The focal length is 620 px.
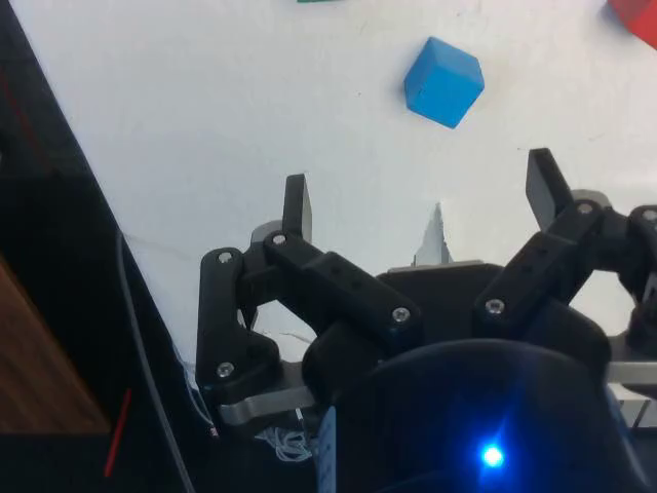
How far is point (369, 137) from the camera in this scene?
0.63 m

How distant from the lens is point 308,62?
571 millimetres

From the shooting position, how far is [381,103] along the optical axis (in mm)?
599

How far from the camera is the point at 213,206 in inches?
27.63

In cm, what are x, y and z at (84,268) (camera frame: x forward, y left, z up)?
(157.0, 61.5, -2.7)

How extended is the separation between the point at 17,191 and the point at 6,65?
0.36 meters

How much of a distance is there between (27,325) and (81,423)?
284 mm

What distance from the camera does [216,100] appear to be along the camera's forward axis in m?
0.60

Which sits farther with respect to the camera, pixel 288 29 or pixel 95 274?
pixel 95 274

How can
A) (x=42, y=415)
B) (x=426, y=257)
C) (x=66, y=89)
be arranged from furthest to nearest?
(x=42, y=415) > (x=426, y=257) > (x=66, y=89)

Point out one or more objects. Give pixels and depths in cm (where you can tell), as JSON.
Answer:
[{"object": "blue block", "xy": [445, 79], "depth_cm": 52.4}, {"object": "red block", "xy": [639, 15]}]

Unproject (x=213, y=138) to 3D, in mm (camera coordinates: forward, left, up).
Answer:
(634, 119, 121)

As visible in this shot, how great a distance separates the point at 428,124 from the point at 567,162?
0.15 metres

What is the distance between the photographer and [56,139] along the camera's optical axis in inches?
67.89

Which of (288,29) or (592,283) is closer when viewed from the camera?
(288,29)

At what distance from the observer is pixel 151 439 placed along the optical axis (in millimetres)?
1163

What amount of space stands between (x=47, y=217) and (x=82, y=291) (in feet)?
1.06

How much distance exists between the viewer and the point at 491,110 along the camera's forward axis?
1.977ft
